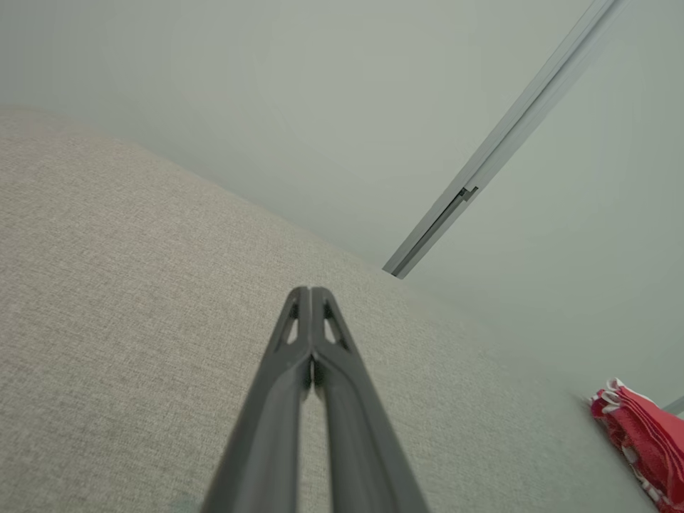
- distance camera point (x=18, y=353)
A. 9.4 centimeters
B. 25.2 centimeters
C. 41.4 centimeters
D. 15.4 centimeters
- D.
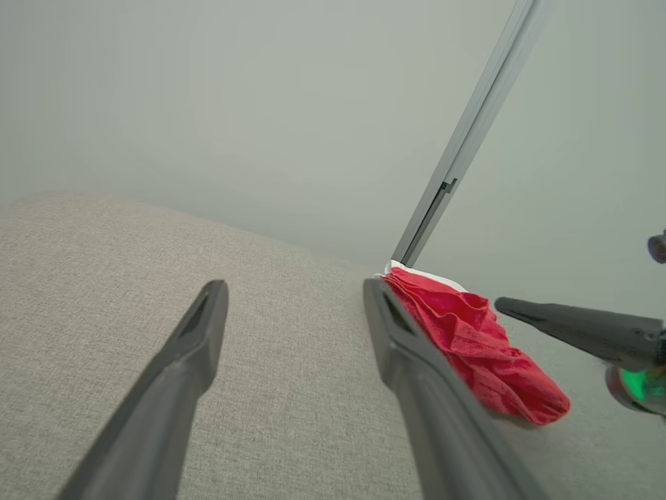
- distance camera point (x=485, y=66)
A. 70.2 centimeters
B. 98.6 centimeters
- A.
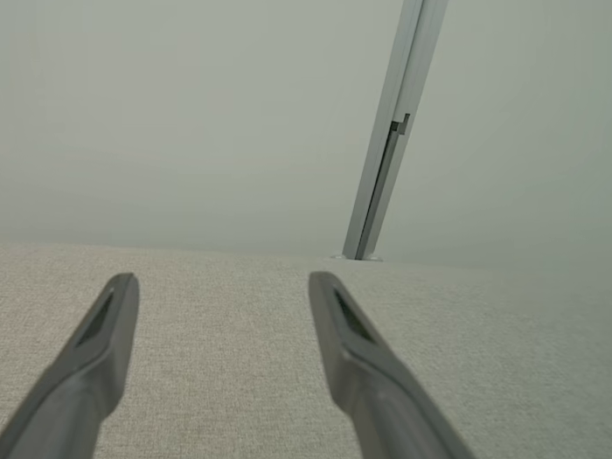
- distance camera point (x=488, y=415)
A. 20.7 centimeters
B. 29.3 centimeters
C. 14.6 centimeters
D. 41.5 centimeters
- B.
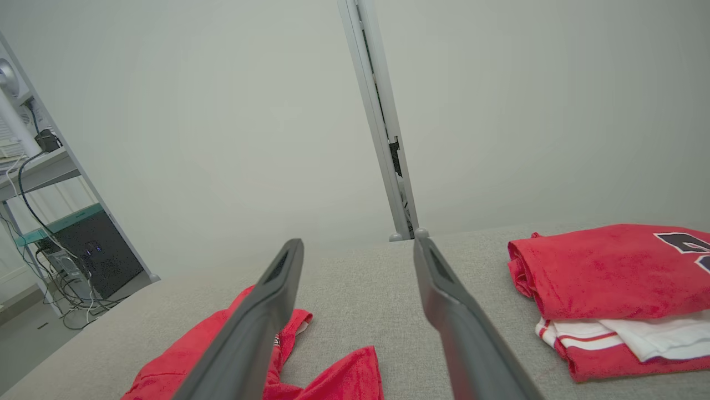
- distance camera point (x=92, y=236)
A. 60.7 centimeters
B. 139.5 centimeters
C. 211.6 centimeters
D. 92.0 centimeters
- B.
